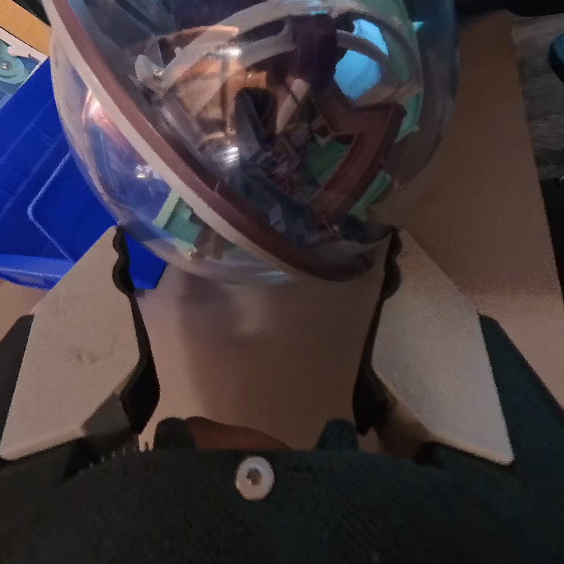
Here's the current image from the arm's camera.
Q1. Guess how far pixel (191,334) is from the lens. [inches] A rough figure will do. Spell it out.
A1. eight inches

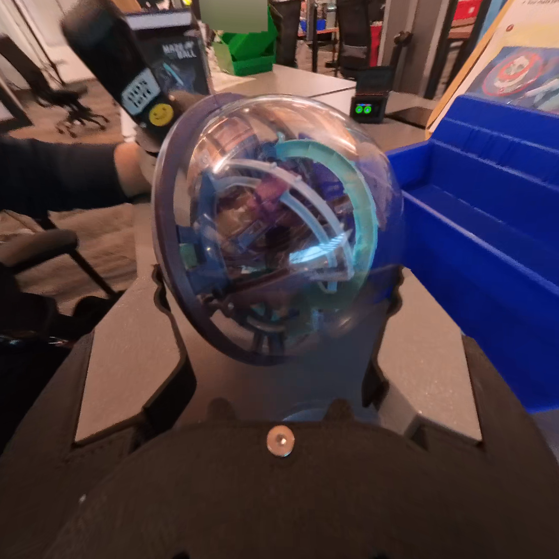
Q2. Guess how far pixel (208,399) is from the lens. [inches] A rough figure will do. Spell it out.
A2. seven inches

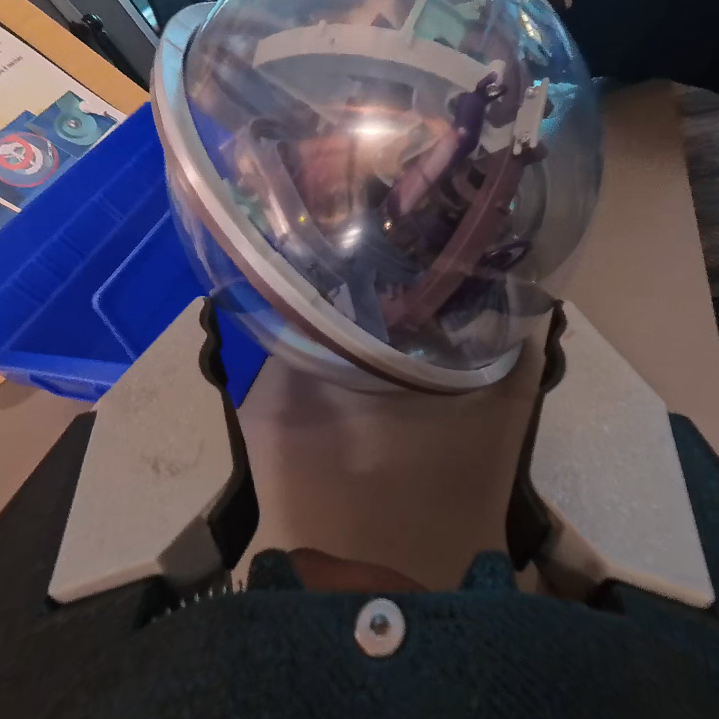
Q3. Guess how far pixel (515,568) is from the lens. [inches] A rough figure will do. Spell it out.
A3. five inches

